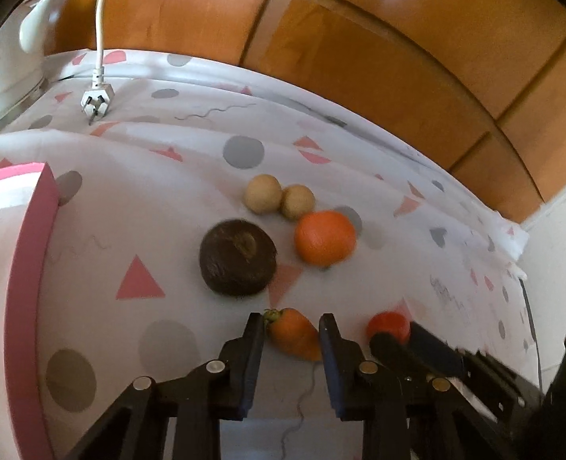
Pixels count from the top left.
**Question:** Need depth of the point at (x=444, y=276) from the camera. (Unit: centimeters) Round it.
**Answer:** 22 cm

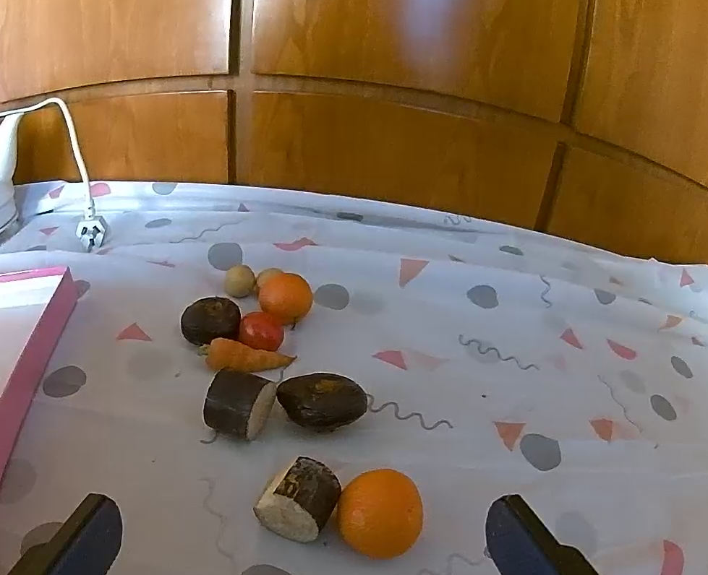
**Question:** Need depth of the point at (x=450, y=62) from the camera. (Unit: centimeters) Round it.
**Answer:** 45 cm

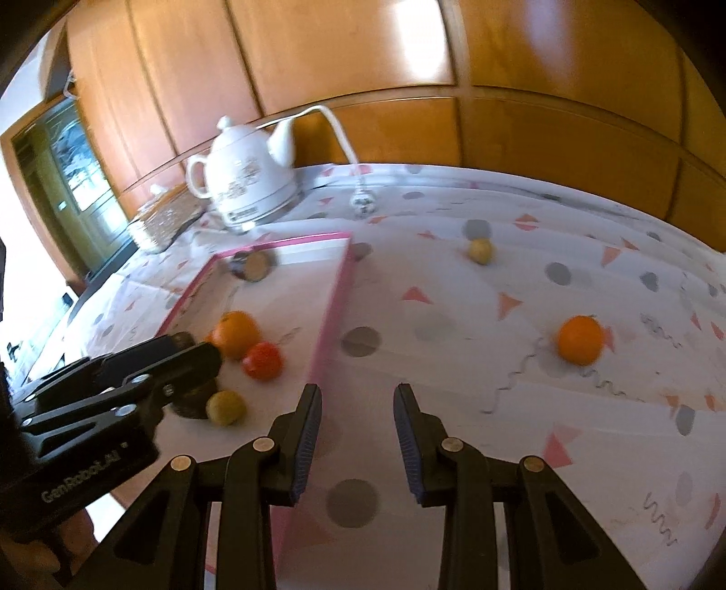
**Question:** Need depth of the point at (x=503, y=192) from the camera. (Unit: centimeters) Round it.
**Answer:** 33 cm

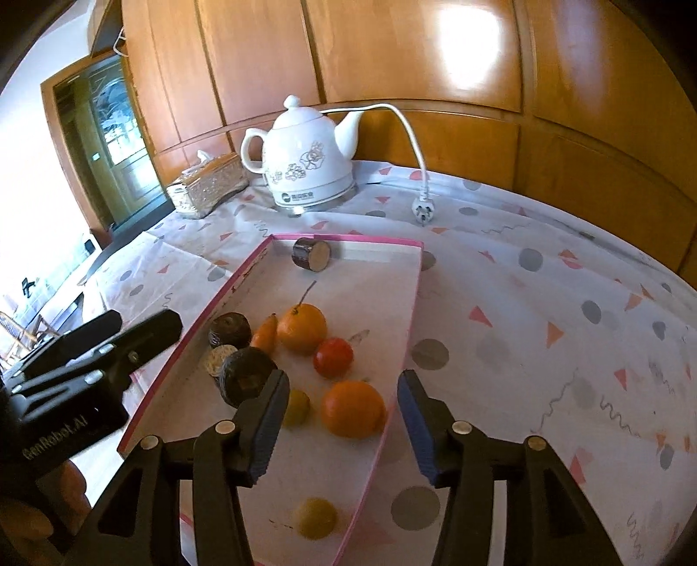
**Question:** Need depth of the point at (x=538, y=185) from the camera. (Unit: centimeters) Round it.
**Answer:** 32 cm

